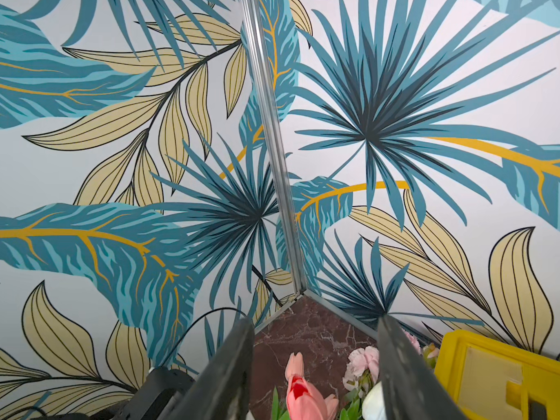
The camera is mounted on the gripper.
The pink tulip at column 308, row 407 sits 19.5 cm from the gripper's fingertips.
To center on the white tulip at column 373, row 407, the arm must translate right.
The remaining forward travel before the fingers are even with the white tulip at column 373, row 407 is 7.4 cm.
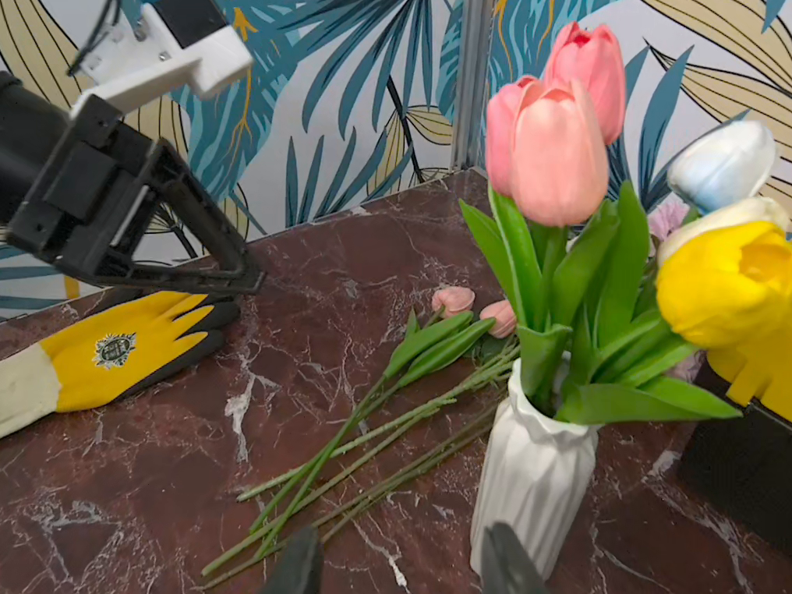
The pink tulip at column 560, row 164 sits 12.1 cm from the gripper's fingertips.
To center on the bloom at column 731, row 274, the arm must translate right.
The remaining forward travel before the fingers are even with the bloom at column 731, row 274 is 6.9 cm.
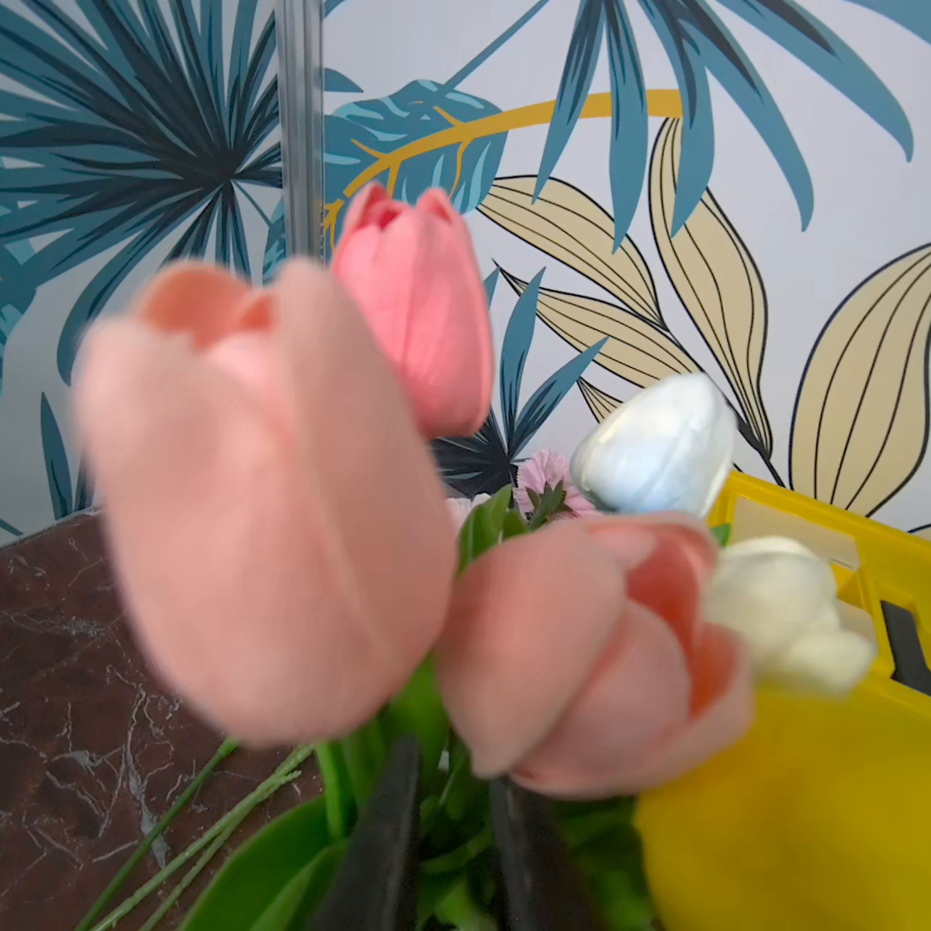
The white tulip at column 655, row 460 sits 7.5 cm from the gripper's fingertips.
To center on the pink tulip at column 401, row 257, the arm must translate left.
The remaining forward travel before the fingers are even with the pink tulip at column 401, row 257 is 3.5 cm.
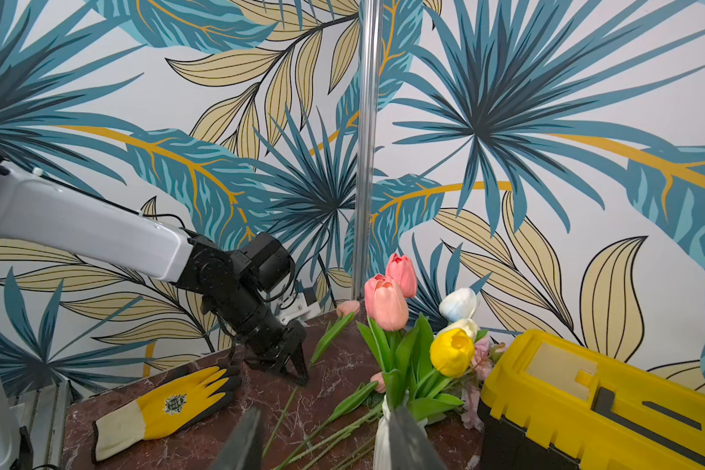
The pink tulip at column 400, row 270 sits 25.7 cm from the gripper's fingertips.
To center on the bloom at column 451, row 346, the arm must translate right.
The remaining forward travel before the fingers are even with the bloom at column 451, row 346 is 14.4 cm.
